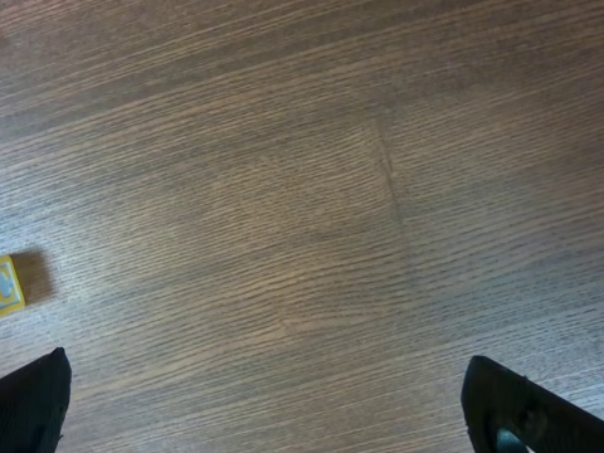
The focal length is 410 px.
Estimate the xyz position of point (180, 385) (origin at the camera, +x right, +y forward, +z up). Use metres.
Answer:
(-0.067, 0.220, -0.088)

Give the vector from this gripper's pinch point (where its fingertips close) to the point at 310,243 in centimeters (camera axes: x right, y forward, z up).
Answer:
(1.2, 12.8, 2.5)

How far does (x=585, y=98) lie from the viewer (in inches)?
9.11

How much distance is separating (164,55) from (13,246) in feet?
0.436

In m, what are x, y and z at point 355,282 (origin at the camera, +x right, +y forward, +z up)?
(0.029, 0.225, -0.030)

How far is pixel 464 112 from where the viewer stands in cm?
22.7

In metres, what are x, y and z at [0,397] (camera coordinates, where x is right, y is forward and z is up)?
(-0.053, 0.067, -0.030)

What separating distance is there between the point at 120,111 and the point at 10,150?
0.064 meters

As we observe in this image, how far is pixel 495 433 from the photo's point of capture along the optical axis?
3.42 inches

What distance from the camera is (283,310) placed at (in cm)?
22.3

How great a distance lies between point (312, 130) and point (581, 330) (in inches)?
7.24

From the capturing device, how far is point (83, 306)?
0.214m

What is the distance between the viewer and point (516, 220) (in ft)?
0.758

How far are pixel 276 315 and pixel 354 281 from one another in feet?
0.152

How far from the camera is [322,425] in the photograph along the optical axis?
22.7cm

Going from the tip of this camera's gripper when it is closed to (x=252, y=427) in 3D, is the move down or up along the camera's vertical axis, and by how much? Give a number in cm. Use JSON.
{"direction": "down", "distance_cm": 7.7}

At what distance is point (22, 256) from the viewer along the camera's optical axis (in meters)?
0.211

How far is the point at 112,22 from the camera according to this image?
0.691 feet

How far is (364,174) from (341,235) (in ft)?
0.116

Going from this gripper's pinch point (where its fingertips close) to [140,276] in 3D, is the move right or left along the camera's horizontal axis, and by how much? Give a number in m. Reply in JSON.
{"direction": "left", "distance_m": 0.080}

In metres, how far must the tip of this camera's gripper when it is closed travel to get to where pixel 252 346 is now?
0.133

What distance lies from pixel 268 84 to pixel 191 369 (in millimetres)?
160
